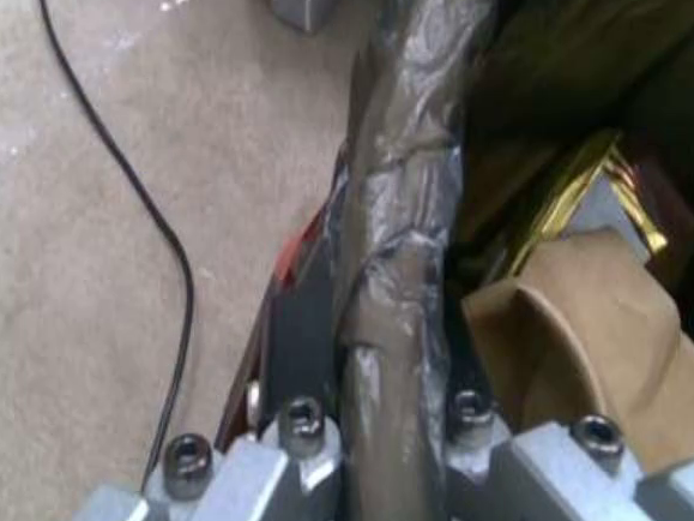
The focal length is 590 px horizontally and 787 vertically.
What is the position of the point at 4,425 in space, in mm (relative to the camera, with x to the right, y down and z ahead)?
(-224, 81, 362)

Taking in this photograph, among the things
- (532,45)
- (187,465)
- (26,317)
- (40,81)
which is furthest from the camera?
(40,81)

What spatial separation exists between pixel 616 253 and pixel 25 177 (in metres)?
0.44

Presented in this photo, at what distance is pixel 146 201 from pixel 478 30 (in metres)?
0.40

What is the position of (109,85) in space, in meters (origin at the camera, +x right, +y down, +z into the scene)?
(-0.222, -0.122, 0.527)

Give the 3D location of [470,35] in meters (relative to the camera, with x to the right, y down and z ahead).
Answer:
(0.025, -0.035, 0.124)

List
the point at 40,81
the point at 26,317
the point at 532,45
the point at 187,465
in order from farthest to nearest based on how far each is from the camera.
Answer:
the point at 40,81 → the point at 26,317 → the point at 532,45 → the point at 187,465

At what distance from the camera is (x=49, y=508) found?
346 mm

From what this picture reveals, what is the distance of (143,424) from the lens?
0.39 metres

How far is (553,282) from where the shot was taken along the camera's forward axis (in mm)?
192

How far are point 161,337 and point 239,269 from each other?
7.6cm

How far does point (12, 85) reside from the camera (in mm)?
503

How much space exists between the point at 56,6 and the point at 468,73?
56.5 cm

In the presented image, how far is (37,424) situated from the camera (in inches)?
14.51

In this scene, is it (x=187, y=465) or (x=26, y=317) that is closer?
(x=187, y=465)

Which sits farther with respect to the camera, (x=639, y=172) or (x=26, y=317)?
(x=26, y=317)

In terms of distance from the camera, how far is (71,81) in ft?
1.70

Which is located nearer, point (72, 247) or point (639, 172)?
point (639, 172)

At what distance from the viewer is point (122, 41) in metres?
0.56

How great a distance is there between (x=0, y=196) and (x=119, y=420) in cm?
18.4

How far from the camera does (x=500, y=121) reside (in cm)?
20.0

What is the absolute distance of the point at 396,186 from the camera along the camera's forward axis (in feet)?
0.37

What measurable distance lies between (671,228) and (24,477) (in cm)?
36.3
